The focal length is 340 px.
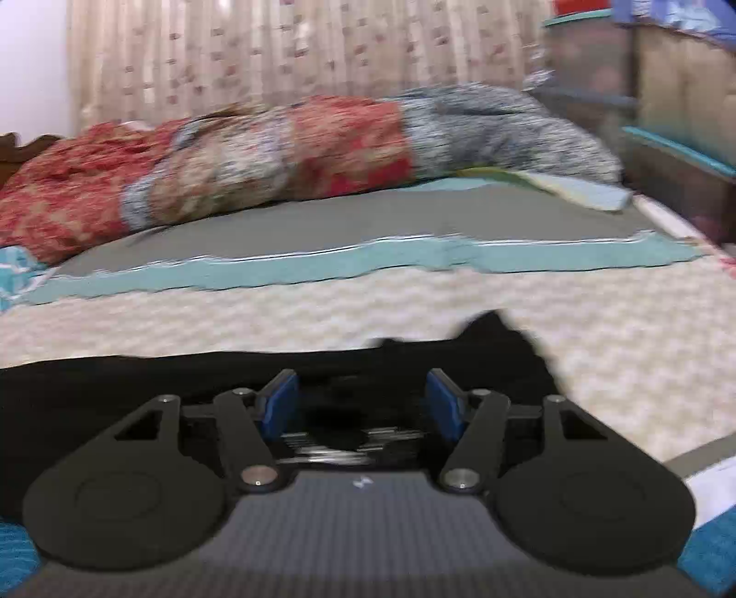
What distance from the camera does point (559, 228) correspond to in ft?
1.45

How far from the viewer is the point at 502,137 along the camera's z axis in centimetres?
64.1

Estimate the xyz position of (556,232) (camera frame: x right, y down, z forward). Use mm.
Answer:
(275, -92, 429)

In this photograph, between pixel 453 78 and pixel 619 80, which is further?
pixel 453 78

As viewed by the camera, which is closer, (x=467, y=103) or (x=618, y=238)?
(x=618, y=238)

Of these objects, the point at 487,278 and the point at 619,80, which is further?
the point at 619,80

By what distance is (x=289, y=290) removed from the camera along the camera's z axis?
39.3 cm

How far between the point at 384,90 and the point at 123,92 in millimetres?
1128

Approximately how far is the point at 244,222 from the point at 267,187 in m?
0.10

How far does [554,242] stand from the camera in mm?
404

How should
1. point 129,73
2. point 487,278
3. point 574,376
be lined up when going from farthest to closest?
point 129,73
point 487,278
point 574,376

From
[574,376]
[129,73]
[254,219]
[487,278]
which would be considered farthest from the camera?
[129,73]

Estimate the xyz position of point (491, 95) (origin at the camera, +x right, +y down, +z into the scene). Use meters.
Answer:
(0.325, -0.508, 0.717)

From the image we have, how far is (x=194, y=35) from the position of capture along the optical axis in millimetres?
942

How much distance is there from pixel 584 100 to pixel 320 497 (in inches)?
50.10

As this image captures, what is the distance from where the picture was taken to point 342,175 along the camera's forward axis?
0.65 meters

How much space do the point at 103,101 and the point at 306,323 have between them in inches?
62.42

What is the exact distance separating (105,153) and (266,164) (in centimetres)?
63.6

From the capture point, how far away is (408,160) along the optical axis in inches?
25.37

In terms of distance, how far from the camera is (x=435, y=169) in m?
0.66

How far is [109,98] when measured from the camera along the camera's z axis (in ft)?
3.33

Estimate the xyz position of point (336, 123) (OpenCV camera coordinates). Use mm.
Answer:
(-54, -351, 630)

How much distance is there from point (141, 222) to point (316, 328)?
58.9 centimetres
